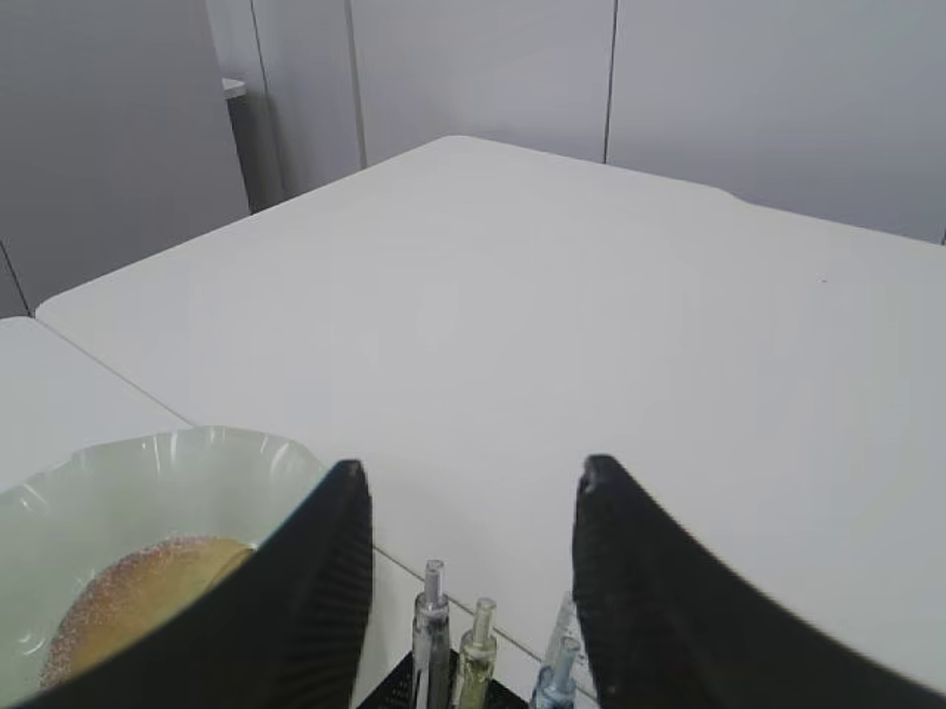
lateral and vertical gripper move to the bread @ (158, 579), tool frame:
left 13.3 centimeters; down 16.0 centimeters
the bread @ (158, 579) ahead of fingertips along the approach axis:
14.8 centimeters
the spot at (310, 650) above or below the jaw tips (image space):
below
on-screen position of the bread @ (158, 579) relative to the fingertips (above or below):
below
